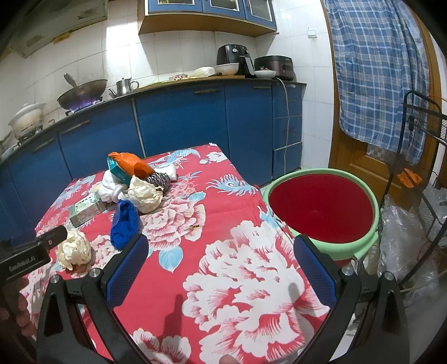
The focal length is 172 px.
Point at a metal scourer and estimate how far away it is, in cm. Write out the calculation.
Pixel: (158, 179)
Opposite edges: (151, 174), (169, 186)
Apparent size = sqrt((169 - 151)^2 + (186 - 174)^2) = 22 px
Physical size ≈ 4.0 cm
Depth = focal length * physical size / apparent size = 172 * 4.0 / 22 = 31.3 cm
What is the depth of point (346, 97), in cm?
84.1
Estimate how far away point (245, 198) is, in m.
0.272
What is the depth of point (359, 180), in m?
0.292
